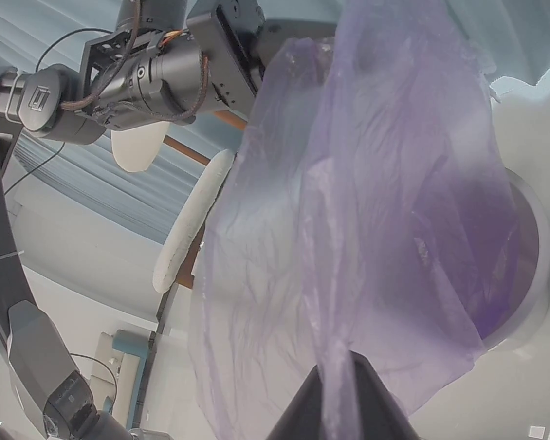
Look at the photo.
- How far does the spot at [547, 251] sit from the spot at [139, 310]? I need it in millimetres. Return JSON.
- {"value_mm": 4364}
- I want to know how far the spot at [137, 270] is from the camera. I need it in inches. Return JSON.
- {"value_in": 142.1}
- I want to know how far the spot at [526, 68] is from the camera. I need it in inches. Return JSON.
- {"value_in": 12.3}
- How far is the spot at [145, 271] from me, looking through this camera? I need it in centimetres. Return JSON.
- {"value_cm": 366.9}
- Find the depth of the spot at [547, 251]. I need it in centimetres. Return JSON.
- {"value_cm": 11.8}
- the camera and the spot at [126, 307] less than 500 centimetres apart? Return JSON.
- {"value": true}
